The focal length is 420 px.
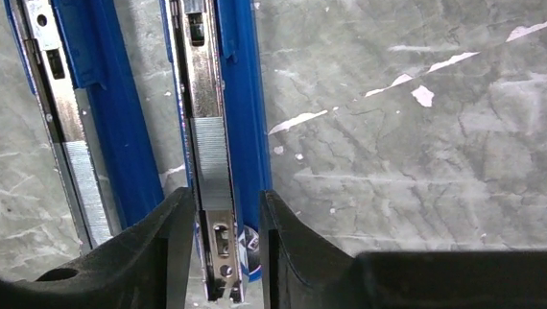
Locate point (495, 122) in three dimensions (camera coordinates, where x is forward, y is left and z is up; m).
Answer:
(0.165, -0.085, 0.012)

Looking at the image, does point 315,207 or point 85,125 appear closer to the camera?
point 85,125

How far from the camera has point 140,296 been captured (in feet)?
0.24

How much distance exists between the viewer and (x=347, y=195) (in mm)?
181

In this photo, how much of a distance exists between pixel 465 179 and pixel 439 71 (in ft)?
0.15

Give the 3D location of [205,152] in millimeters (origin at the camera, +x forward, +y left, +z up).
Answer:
(149, 25, 1)

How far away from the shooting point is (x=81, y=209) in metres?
0.16

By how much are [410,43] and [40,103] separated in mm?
138

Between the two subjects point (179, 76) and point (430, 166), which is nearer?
point (179, 76)

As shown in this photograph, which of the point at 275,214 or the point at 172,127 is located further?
the point at 172,127

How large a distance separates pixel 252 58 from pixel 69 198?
9.2 centimetres

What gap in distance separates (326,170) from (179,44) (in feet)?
0.26

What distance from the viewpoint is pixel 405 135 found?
16.9cm

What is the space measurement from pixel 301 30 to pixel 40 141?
128mm

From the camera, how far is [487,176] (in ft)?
0.57

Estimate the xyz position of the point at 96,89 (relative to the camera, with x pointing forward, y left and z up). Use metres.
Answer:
(0.157, 0.069, 0.025)

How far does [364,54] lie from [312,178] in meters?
0.06

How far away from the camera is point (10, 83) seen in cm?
17.5

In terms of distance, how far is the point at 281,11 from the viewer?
0.16 meters

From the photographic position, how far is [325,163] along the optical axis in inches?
6.95

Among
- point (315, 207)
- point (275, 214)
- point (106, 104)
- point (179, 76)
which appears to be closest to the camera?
point (275, 214)

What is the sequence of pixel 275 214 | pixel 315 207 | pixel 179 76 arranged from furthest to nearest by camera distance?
pixel 315 207 → pixel 179 76 → pixel 275 214

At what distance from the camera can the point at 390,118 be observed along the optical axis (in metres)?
0.17
